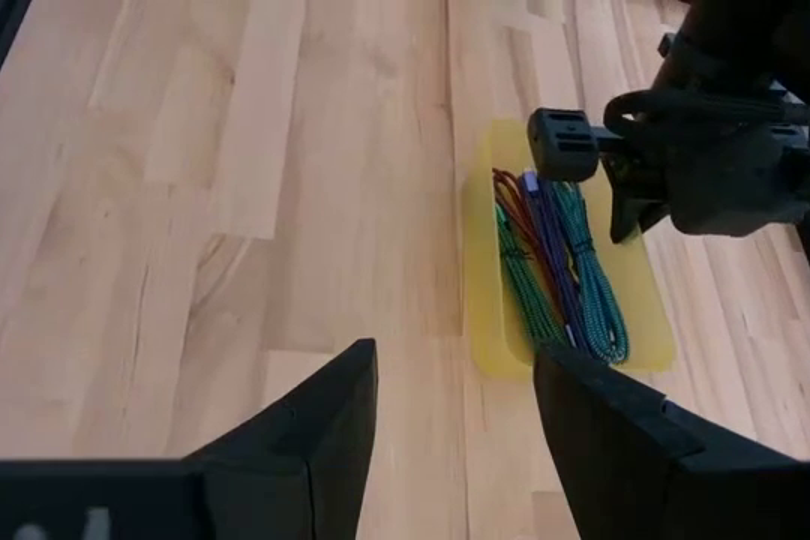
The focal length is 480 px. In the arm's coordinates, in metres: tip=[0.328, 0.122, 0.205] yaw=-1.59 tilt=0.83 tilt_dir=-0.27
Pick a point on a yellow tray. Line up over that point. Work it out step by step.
Yellow tray: at (501, 351)
Where the gripper would land: (343, 445)
Offset right in the image ≈ 0.113 m
Offset up in the image ≈ 0.069 m
Image right, in the arm's axes = (cos(yaw), sin(yaw)) = (cos(-1.59), sin(-1.59)) = (-0.019, -1.000)
Image up, in the arm's axes = (-sin(yaw), cos(yaw)) = (1.000, -0.019)
Move = offset right × image right + offset up × image up = 0.113 × (-0.019, -1.000) + 0.069 × (1.000, -0.019) = (0.067, -0.114) m
Target = tip + move = (0.328, 0.122) + (0.067, -0.114) = (0.395, 0.008) m
Length of the move = √(0.067² + (-0.114)²) = 0.132 m
Lined up before the move (within 0.02 m)? 0.132 ≥ 0.02, so no
